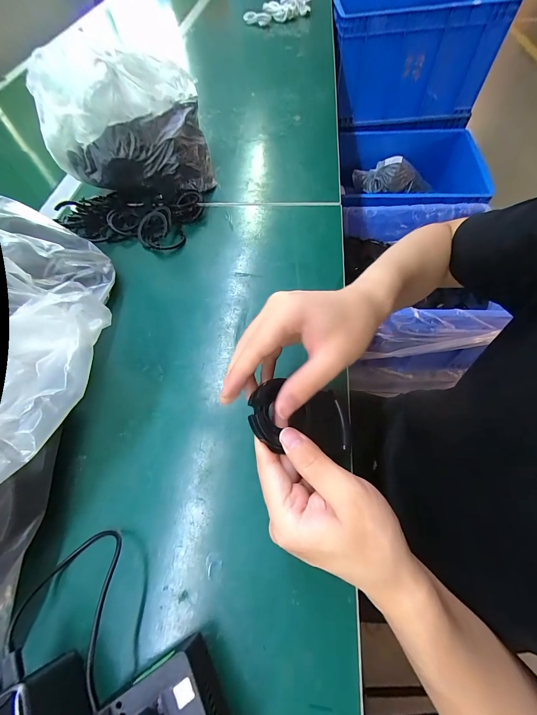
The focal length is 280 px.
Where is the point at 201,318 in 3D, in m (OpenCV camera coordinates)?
(-0.080, -0.047, 0.341)

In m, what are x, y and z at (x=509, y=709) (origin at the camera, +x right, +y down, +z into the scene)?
(0.148, 0.216, 0.174)

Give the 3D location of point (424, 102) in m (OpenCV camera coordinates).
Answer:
(0.573, -0.939, 1.041)

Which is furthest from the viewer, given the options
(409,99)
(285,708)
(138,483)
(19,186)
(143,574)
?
(409,99)

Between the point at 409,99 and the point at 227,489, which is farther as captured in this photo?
the point at 409,99

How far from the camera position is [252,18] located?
2.458ft

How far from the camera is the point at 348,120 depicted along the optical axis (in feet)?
3.337

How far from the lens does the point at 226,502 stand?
24.3cm

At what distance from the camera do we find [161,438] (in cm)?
27.2

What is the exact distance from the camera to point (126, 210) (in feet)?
1.386

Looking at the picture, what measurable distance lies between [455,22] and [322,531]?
1408 mm

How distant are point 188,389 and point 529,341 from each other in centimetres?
31.9

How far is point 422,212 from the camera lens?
0.863 meters

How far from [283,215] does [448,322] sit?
1.638 ft

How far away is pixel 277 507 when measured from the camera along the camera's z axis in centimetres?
17.7

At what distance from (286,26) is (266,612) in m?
1.248

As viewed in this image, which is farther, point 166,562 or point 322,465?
point 166,562

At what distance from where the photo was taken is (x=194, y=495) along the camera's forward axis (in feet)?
0.807

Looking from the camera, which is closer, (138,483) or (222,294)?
(138,483)

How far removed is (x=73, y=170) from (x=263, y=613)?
0.566 metres

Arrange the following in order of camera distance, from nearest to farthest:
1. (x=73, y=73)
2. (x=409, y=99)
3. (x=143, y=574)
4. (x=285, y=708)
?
(x=285, y=708) → (x=143, y=574) → (x=73, y=73) → (x=409, y=99)

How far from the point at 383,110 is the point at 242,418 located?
128.2 centimetres

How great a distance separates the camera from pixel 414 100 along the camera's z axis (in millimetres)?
1026
